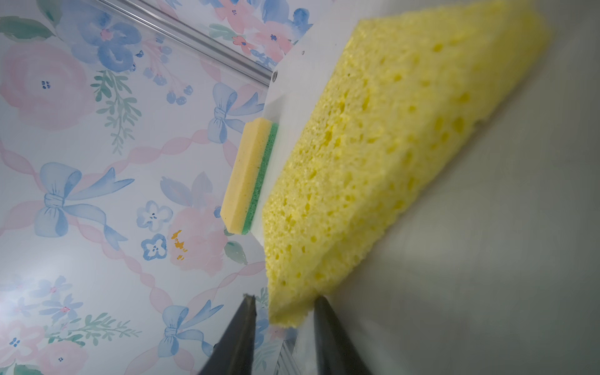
**Question:** Estimate how far from the lens the point at (120, 156) is. Use meters. Digits only.
**Answer:** 0.471

**Question:** Estimate how far from the lens the point at (183, 28) is. Use meters. Digits only.
**Answer:** 0.471

**Question:** Estimate how far from the lens the point at (86, 290) is. Use meters. Digits only.
**Answer:** 0.471

**Question:** Estimate how far from the lens the point at (235, 180) is. Use meters. Digits only.
**Answer:** 0.243

**Question:** Estimate how far from the lens the point at (64, 311) is. Use meters. Digits only.
**Answer:** 0.462

